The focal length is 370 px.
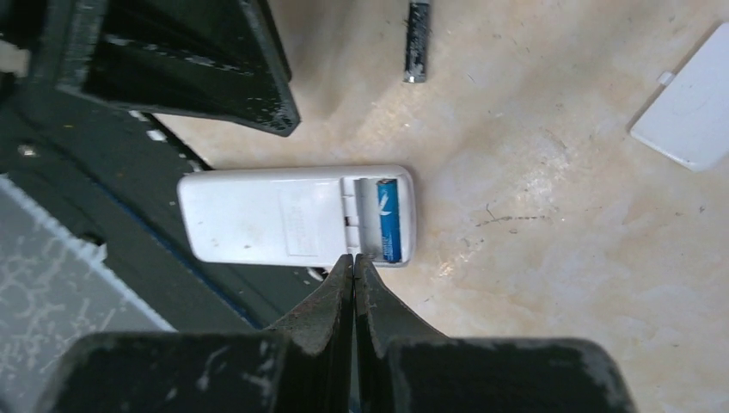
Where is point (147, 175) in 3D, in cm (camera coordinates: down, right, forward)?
(-2.1, -13.7, 23.3)

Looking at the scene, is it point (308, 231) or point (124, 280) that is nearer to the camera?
point (308, 231)

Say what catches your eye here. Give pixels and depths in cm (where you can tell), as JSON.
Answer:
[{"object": "white battery cover", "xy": [692, 103], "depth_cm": 14.7}, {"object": "blue band", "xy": [389, 219]}, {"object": "white remote control", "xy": [284, 216], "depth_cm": 19.8}]

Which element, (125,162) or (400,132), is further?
(125,162)

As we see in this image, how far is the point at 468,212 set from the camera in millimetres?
190

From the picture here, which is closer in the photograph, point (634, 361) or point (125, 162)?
point (634, 361)

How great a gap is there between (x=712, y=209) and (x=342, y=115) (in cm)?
17.3

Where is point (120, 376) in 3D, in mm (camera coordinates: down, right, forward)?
(14, -20, 31)

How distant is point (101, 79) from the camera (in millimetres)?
115

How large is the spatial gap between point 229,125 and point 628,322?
235 millimetres

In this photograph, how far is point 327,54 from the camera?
18.2cm

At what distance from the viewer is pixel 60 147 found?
24.0 centimetres

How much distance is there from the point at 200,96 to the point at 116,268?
18.6 cm

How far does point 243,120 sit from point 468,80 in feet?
0.33

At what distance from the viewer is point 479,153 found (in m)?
0.18

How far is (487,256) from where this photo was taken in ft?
0.64

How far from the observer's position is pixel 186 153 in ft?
0.73

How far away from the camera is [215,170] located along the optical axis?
0.731 feet
